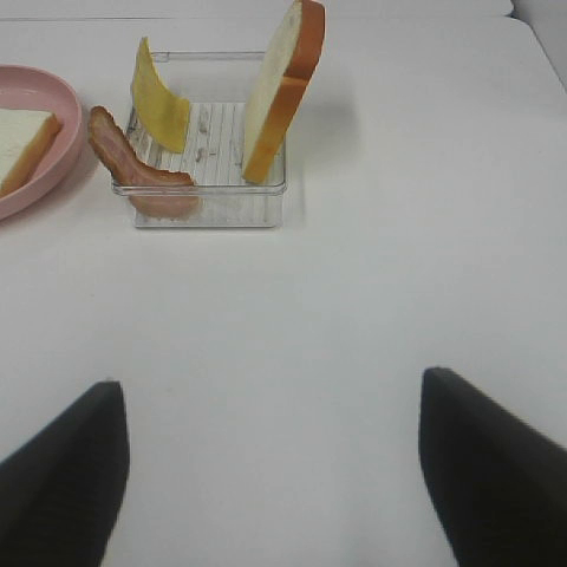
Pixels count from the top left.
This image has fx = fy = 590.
**Question:** Report the distance the crust at pixel (307,50) lies ahead of the fingertips along the gripper's heading. Use meters. Answer in JSON.
**Answer:** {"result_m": 0.32}

**Question:** Exercise: find the lateral displacement from the fingertips to the crust at pixel (307,50). Use meters. Answer in JSON. Count right as positive.
**Answer:** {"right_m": 0.03}

**Question:** In the eye-in-hand camera, how far vertically is the crust at pixel (307,50) from the gripper's approach line? Use meters. Answer in JSON. Count down as positive.
**Answer:** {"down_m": -0.06}

